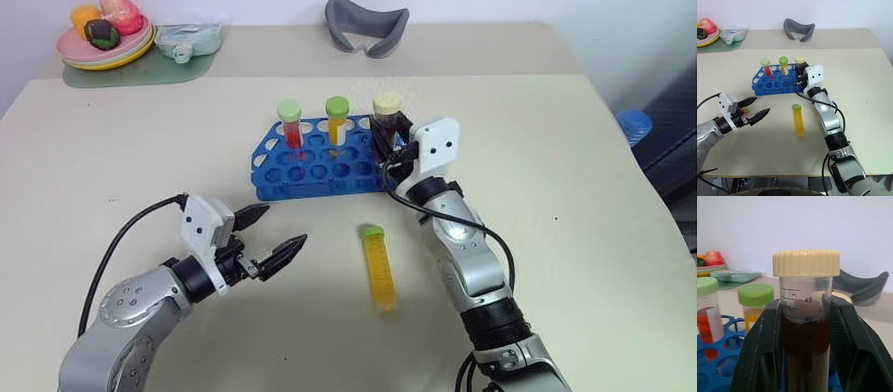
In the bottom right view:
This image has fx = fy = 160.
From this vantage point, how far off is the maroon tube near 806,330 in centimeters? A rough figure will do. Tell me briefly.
8 cm or so.
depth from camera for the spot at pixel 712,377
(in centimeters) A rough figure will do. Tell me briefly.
The spot at pixel 712,377 sits about 13 cm away.
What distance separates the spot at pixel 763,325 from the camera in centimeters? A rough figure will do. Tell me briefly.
7 cm, roughly.
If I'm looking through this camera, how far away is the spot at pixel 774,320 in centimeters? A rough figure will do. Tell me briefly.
Close to 7 cm.
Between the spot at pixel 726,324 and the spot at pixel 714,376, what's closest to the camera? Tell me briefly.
That would be the spot at pixel 714,376.
